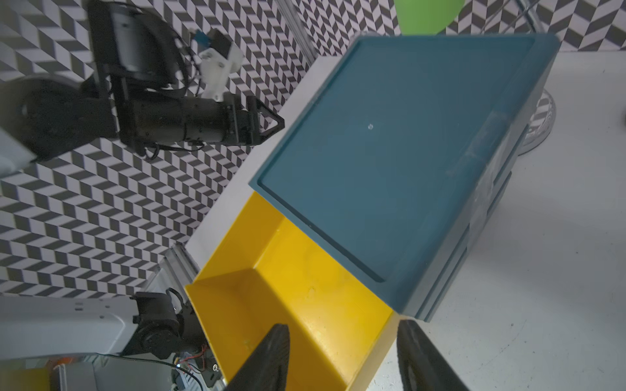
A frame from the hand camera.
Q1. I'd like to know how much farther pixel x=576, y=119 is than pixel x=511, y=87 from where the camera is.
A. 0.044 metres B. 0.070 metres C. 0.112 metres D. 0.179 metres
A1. D. 0.179 metres

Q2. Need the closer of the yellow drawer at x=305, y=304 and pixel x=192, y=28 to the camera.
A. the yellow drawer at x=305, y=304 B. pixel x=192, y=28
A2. A. the yellow drawer at x=305, y=304

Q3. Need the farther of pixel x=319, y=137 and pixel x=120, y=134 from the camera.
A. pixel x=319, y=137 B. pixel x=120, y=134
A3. B. pixel x=120, y=134

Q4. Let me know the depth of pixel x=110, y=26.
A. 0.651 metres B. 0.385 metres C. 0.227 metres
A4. C. 0.227 metres

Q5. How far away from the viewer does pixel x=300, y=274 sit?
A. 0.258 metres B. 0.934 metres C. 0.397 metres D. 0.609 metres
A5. A. 0.258 metres

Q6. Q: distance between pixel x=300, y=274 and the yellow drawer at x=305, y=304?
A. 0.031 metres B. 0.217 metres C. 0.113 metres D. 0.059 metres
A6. A. 0.031 metres

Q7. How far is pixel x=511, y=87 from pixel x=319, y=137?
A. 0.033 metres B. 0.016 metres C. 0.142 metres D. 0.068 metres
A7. C. 0.142 metres

